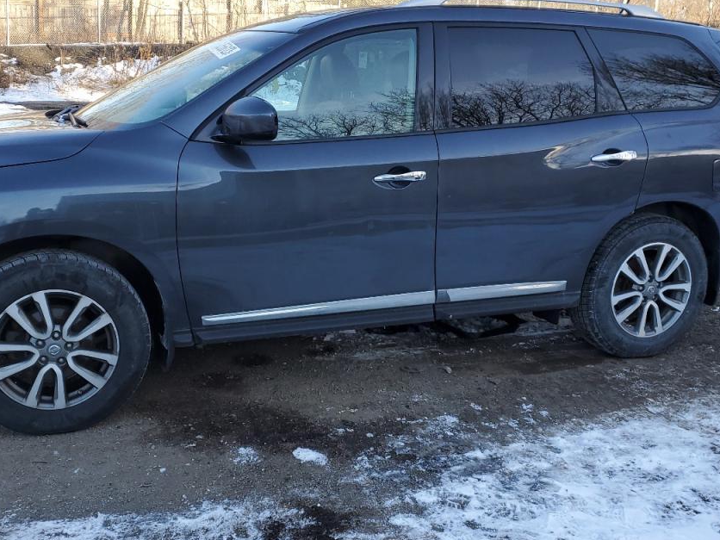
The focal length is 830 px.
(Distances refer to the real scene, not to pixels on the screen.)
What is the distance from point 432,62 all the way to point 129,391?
2.18m

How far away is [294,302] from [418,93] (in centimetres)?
121

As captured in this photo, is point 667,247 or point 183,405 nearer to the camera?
point 183,405

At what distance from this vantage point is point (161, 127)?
3733 mm

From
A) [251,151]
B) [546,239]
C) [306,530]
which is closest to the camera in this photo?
[306,530]

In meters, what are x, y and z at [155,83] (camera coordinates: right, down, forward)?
(-1.09, -1.00, 4.37)

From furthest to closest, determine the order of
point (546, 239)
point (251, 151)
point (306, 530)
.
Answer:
1. point (546, 239)
2. point (251, 151)
3. point (306, 530)

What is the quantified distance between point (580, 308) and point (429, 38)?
173 centimetres

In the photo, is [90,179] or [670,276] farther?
[670,276]

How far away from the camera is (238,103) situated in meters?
3.65

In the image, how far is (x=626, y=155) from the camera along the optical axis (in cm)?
454

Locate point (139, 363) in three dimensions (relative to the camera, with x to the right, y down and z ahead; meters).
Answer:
(-0.99, 0.42, 3.70)

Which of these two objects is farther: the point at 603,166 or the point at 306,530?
the point at 603,166

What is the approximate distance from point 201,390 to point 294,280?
81 centimetres

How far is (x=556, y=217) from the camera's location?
443cm

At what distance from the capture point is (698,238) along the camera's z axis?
4956 millimetres

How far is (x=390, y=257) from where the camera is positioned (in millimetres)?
4070

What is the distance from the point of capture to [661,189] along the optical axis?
4679 mm

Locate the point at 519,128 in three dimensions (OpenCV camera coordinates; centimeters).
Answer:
(82, -73, 434)

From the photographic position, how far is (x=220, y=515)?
3.10m

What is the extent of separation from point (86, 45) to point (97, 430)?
84.0 ft

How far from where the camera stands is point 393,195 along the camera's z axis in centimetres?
400

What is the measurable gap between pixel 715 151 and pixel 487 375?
181 cm
